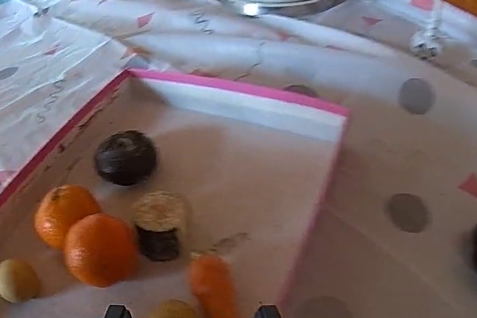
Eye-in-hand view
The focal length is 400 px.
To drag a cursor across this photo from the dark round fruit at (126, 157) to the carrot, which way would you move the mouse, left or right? right
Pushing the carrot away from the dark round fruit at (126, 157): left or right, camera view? right
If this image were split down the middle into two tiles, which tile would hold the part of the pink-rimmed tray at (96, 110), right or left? left
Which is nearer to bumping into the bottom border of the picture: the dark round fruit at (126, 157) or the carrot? the carrot
